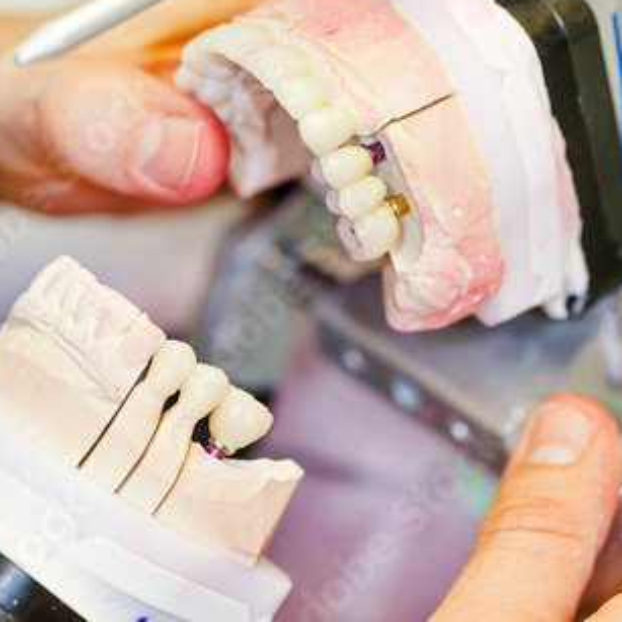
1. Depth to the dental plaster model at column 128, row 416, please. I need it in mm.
249mm.
